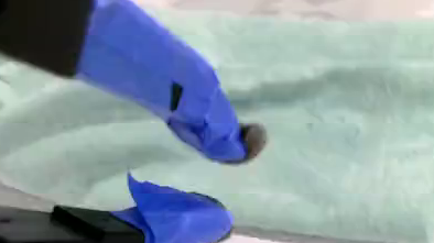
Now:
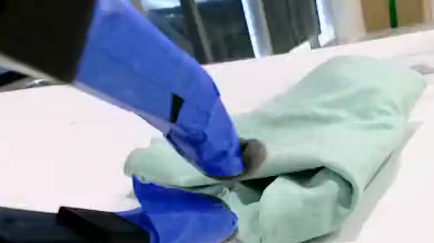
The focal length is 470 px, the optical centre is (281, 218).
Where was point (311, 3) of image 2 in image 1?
out of view
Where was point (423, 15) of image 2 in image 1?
out of view
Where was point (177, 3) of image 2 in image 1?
out of view
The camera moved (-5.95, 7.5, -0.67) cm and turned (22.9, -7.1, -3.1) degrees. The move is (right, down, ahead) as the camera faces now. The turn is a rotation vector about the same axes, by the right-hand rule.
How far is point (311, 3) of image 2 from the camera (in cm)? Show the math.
In image 1: out of view, so can't triangulate
Depth by eye ~ 262.7 cm
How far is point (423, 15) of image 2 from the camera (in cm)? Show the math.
In image 1: out of view, so can't triangulate
Depth by eye ~ 254.2 cm
